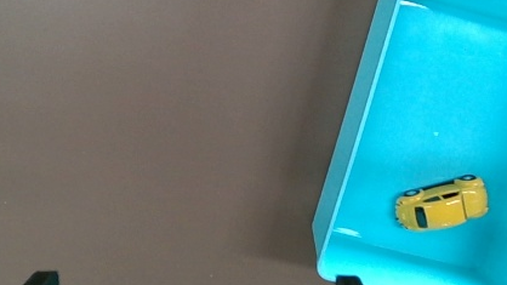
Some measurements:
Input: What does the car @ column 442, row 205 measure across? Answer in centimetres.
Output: roughly 4.9 centimetres
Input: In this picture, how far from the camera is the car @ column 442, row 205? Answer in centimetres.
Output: roughly 53.4 centimetres
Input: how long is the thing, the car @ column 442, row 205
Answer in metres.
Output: roughly 0.104 metres
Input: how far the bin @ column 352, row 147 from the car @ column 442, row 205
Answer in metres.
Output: roughly 0.156 metres
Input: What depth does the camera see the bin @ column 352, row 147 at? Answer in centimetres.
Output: roughly 46.5 centimetres
